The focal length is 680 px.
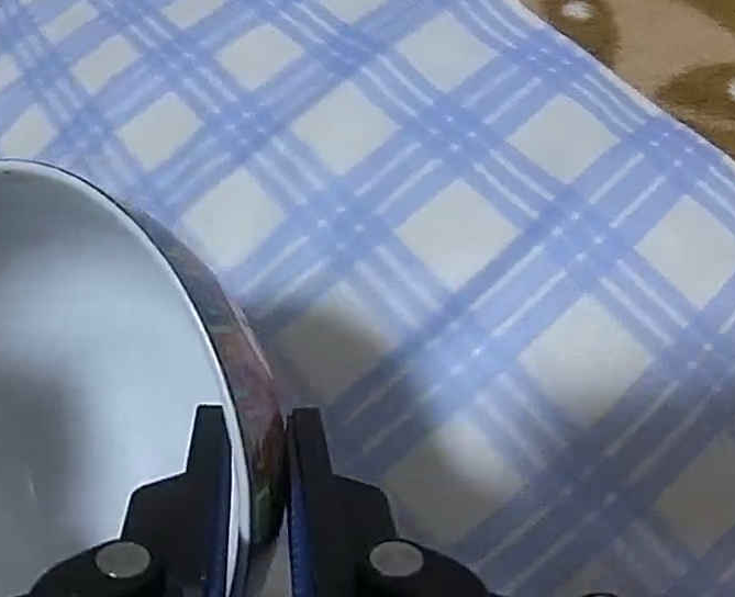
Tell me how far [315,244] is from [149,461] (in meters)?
0.096

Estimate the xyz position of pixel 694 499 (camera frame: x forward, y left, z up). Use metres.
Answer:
(0.167, -0.092, -0.056)

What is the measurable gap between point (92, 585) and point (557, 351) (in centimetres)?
15.2

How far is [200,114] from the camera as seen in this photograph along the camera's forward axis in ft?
0.831

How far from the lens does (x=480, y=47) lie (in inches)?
9.53

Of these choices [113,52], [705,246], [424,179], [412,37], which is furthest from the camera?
[113,52]

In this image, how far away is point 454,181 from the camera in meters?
0.221

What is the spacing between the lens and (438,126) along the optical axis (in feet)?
0.756

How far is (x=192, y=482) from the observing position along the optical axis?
93 mm

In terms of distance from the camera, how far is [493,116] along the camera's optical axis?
0.228 m

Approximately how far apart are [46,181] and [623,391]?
0.158 m

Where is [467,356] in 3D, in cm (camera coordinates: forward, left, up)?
(19.9, -3.0, -1.7)

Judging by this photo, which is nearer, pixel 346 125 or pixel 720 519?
pixel 720 519

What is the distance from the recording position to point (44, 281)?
14.3 centimetres

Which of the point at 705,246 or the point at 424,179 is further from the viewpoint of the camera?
the point at 424,179

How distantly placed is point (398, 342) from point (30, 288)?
0.108 metres

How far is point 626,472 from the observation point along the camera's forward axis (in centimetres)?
17.5

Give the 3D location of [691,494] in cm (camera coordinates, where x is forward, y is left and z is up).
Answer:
(16.7, -9.1, -5.4)

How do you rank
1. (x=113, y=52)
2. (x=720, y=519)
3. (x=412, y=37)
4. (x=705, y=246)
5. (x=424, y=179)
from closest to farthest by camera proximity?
(x=720, y=519) < (x=705, y=246) < (x=424, y=179) < (x=412, y=37) < (x=113, y=52)

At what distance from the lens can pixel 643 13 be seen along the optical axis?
0.808 feet

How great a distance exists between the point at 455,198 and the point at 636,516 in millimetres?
114

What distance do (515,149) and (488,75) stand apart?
0.035 m

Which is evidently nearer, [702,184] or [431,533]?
[431,533]
